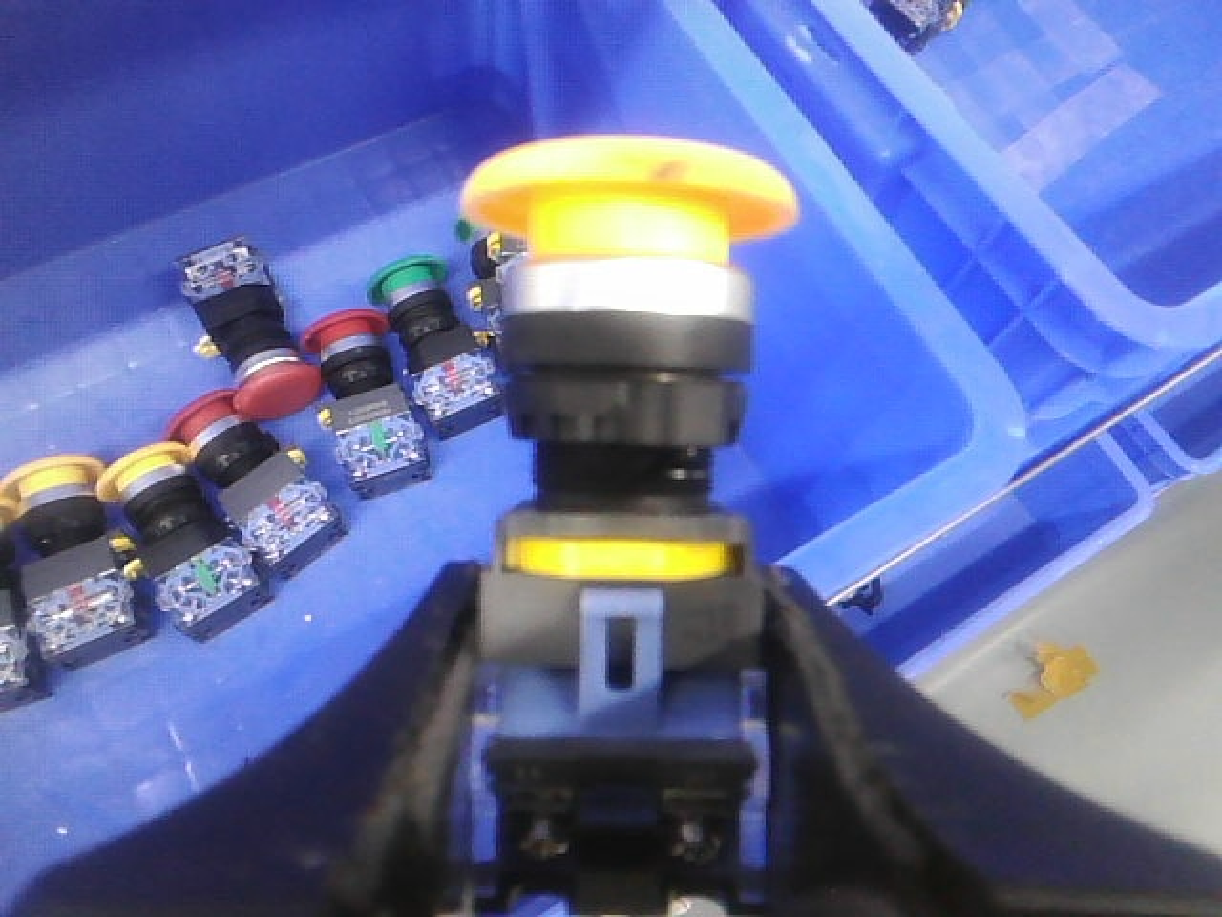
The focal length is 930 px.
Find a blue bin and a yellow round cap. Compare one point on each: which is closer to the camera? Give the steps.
Blue bin: at (319, 128), depth ~ 45.8 cm
Yellow round cap: at (596, 195), depth ~ 9.8 cm
Compare the depths: 9.8 < 45.8
Closer: yellow round cap
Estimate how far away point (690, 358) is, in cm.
9.7
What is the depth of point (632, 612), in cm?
9.4
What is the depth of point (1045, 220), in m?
0.304
